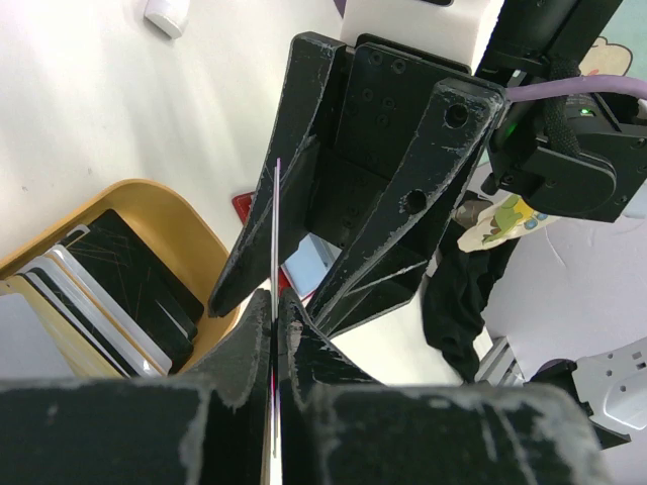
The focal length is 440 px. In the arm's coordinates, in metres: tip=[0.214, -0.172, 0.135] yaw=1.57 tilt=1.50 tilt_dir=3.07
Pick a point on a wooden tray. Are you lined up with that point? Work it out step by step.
Wooden tray: at (148, 204)
Where the gripper would land if lowered straight down: (126, 367)
Offset right in the image ≈ -0.005 m, after correcting for the viewing angle (in raw pixels, the point is right of the landing spot)
Offset up in the image ≈ 0.098 m
Image right, in the arm's axes = (cos(yaw), sin(yaw)) = (cos(1.57), sin(1.57)) = (0.001, 1.000)
Image up, in the arm's axes = (-sin(yaw), cos(yaw)) = (-1.000, 0.001)
Move = offset right × image right + offset up × image up = -0.005 × (0.001, 1.000) + 0.098 × (-1.000, 0.001) = (-0.098, -0.005) m
Target = tip + move = (0.214, -0.172) + (-0.098, -0.005) = (0.116, -0.177) m
Length of the move = √((-0.098)² + (-0.005)²) = 0.098 m
Lined up (within 0.02 m)? 0.098 ≥ 0.02, so no
